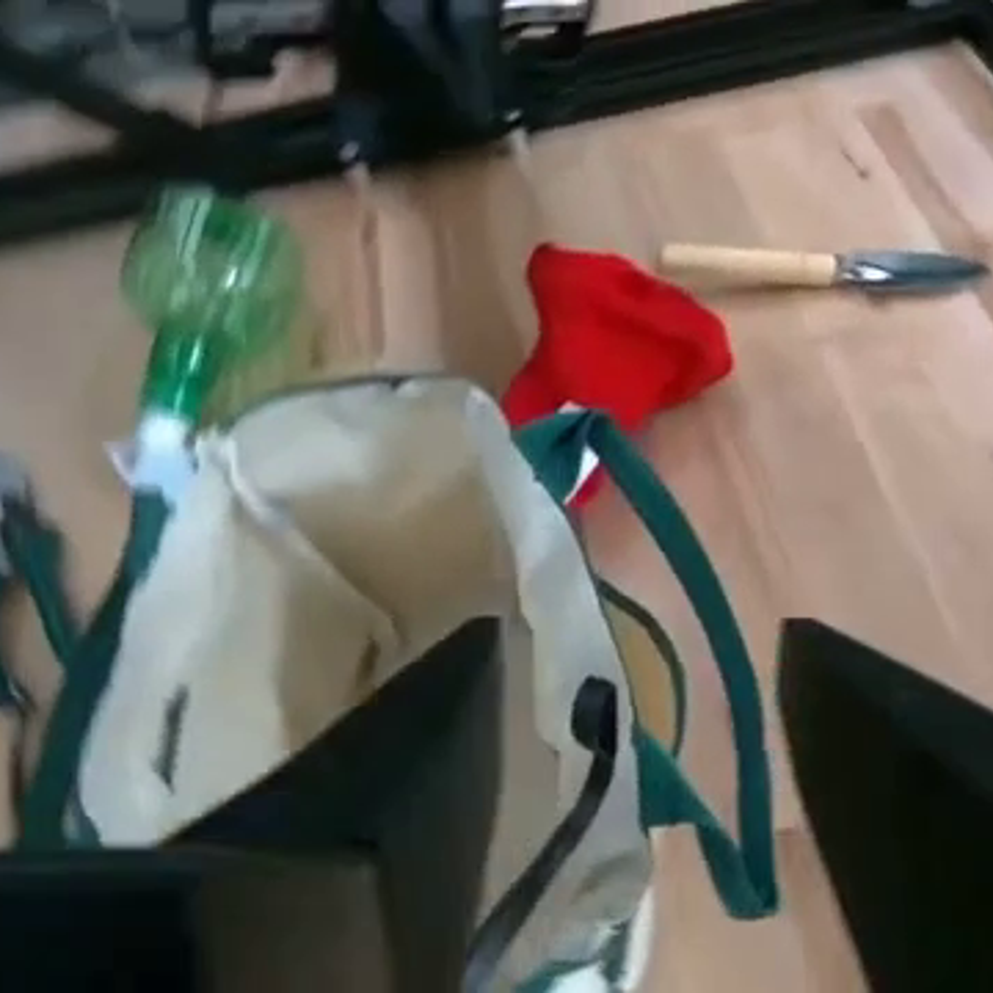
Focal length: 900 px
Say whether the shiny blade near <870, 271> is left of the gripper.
nope
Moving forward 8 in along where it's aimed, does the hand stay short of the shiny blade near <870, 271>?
yep
